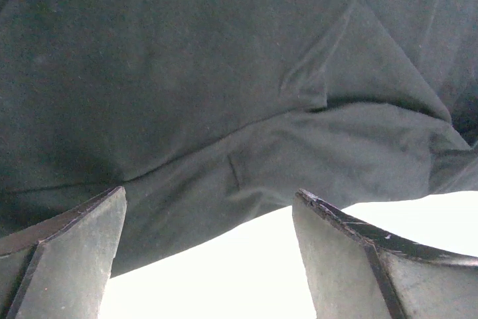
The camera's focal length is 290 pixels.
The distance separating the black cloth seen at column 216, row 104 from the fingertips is 0.05 m.
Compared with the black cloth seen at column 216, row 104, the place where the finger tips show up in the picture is lower.
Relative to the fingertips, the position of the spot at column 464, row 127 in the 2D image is higher.
